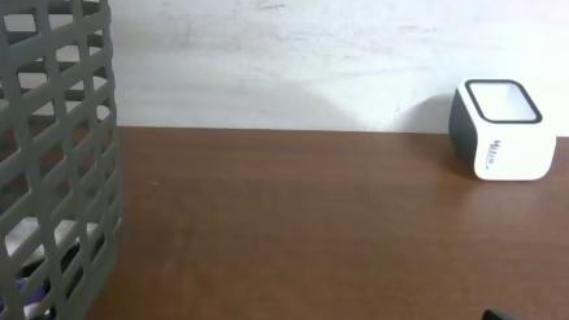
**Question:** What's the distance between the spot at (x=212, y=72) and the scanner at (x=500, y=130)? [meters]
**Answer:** 0.381 m

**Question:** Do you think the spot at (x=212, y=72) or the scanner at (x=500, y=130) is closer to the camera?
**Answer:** The scanner at (x=500, y=130)

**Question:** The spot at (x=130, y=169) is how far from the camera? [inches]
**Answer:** 20.6 in

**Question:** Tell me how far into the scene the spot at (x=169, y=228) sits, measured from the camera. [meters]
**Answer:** 0.416 m

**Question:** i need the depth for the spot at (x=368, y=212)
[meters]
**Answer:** 0.446 m

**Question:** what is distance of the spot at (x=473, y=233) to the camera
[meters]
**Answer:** 0.416 m

